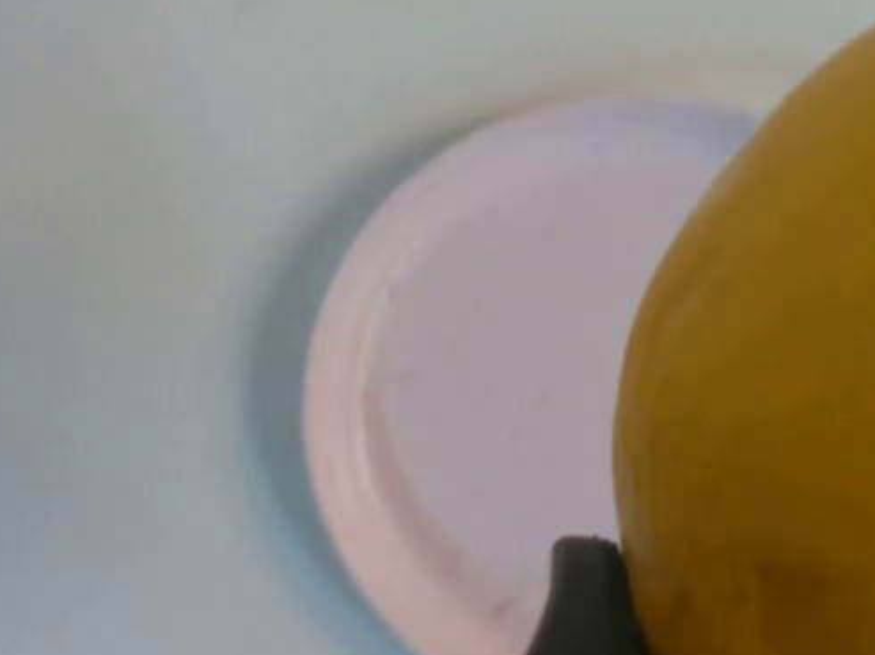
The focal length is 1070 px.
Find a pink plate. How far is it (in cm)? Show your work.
Pixel: (446, 418)
Endpoints: (396, 633), (576, 102)
Size in pixels = sqrt((576 - 396)^2 + (633 - 102)^2) = 561 px
Actual size: about 16.1 cm
Depth = focal length * actual size / size in pixels = 1070 * 16.1 / 561 = 30.7 cm
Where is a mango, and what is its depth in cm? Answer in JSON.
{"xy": [856, 418], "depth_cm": 7.8}
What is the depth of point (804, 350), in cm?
8.2
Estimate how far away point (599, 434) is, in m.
0.315
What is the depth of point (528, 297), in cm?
31.6
